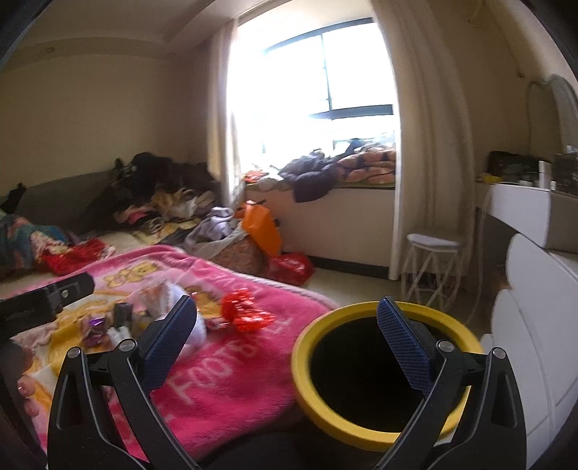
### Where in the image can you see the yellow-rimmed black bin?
(x=376, y=376)

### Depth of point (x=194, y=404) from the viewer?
Approx. 18.8 cm

